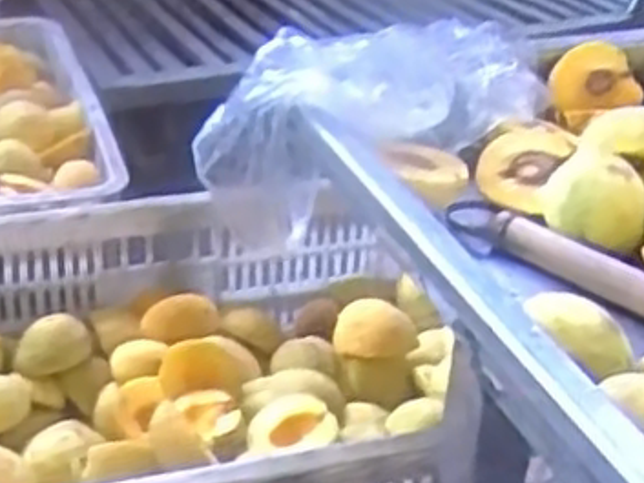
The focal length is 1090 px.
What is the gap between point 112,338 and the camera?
2.997 feet

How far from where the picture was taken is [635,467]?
0.426 metres

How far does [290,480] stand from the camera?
666mm

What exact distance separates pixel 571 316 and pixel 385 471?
200 mm

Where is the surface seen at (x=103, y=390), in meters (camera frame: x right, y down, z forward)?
(-0.177, 0.121, 0.873)

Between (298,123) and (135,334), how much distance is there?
28.1cm

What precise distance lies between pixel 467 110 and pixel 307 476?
257 millimetres

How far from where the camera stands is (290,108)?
2.315 ft

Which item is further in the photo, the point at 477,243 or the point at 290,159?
the point at 290,159

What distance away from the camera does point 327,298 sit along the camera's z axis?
3.383ft

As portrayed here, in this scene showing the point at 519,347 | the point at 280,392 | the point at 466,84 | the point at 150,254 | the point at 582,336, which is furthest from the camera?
the point at 150,254

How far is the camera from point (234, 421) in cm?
79.5

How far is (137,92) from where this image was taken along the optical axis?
168.8 centimetres

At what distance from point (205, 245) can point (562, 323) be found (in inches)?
19.79

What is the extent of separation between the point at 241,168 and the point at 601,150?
23.2cm

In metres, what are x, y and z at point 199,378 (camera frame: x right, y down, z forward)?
(-0.093, 0.104, 0.832)

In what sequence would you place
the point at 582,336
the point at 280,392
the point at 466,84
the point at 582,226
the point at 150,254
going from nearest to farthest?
the point at 582,336 → the point at 582,226 → the point at 466,84 → the point at 280,392 → the point at 150,254

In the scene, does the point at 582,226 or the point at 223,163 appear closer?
the point at 582,226

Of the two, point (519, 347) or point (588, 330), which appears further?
point (588, 330)

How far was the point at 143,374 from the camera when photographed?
856 millimetres

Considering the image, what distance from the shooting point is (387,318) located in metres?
0.922

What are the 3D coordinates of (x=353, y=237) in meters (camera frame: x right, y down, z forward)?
(0.028, -0.004, 1.036)

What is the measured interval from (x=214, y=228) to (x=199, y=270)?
0.044 metres
